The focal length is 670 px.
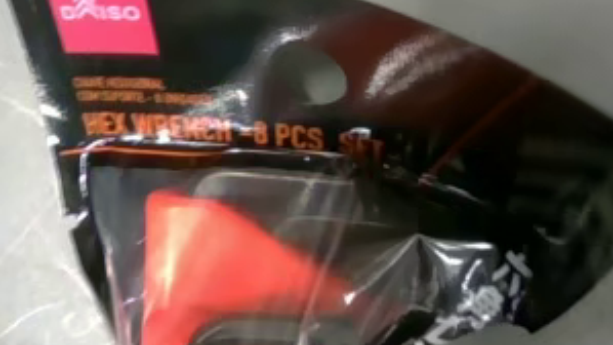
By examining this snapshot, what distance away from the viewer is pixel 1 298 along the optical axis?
10.7cm

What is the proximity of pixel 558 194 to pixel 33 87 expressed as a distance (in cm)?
8.0

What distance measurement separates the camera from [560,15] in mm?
99

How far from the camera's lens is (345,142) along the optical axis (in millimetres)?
92

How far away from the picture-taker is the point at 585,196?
0.334 ft

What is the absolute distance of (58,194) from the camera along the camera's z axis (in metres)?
0.103

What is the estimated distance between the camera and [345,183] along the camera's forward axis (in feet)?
0.299

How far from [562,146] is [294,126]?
0.039m

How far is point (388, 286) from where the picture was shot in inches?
3.63

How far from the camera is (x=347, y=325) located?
0.090 meters

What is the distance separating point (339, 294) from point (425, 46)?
35 millimetres

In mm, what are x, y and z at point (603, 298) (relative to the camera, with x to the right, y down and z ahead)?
(45, 20, 109)

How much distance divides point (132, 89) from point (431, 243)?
46mm

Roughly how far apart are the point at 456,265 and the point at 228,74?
0.136 feet

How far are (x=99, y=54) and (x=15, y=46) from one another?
0.020 metres

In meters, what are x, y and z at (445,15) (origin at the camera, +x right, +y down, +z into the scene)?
(0.020, -0.022, 0.099)

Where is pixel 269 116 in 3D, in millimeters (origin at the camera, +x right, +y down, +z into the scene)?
(-5, -8, 90)

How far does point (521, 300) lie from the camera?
0.339 ft
